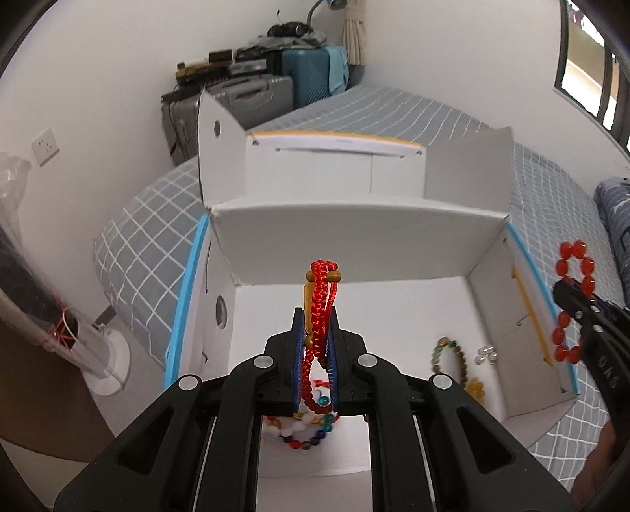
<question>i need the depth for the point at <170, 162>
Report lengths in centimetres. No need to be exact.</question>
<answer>77 cm.</answer>
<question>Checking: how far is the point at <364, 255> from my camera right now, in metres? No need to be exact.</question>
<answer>0.26 m.</answer>
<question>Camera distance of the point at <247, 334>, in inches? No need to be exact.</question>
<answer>10 in.</answer>
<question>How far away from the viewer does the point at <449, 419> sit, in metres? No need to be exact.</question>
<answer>0.05 m.</answer>
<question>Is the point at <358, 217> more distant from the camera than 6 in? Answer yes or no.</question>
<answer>Yes.</answer>
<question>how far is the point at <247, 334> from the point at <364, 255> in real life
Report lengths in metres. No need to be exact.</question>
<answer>0.15 m.</answer>
